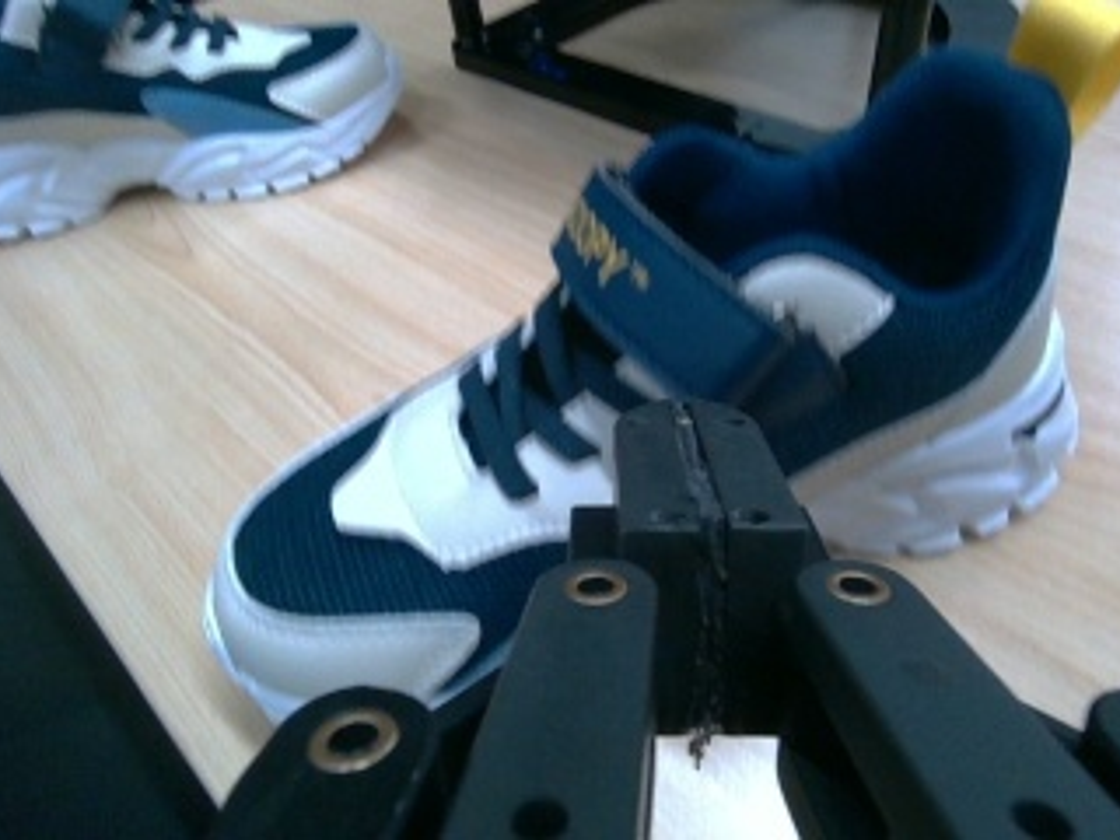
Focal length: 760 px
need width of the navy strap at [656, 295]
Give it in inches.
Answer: Roughly 0.8 inches.
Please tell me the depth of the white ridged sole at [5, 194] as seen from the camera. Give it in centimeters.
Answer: Estimated at 33.0 centimeters.
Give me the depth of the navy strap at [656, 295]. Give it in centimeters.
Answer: About 12.9 centimeters from the camera.
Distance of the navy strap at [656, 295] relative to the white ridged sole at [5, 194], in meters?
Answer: Approximately 0.347 meters.
